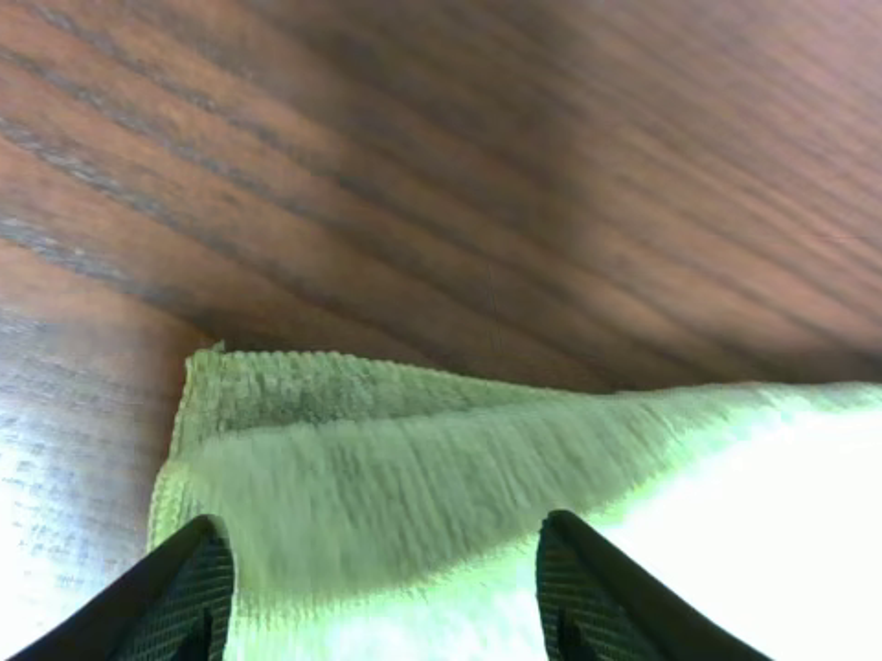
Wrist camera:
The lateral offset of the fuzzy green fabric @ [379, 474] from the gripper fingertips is 0.2cm to the right.
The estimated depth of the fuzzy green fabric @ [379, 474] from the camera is 12.7cm.
